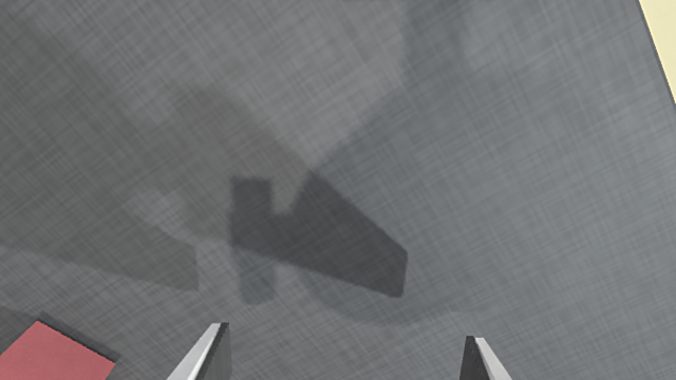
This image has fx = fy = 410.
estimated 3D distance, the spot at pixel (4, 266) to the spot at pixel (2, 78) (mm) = 63
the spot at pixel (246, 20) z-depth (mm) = 107
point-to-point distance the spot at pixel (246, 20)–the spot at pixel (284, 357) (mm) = 112
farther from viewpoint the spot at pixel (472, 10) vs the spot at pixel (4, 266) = spot at pixel (4, 266)
